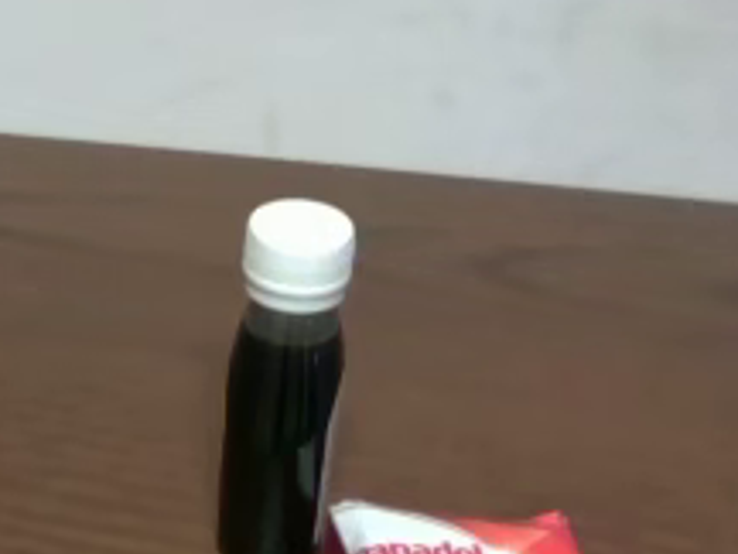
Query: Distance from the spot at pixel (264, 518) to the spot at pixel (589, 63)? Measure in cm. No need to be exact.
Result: 35 centimetres
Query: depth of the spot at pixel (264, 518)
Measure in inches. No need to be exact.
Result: 13 inches
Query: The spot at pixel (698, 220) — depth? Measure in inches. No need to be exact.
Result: 24 inches
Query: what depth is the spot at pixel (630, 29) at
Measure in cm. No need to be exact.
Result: 59 centimetres
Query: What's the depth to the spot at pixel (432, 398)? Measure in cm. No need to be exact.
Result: 44 centimetres
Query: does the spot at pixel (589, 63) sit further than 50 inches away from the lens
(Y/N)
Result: N
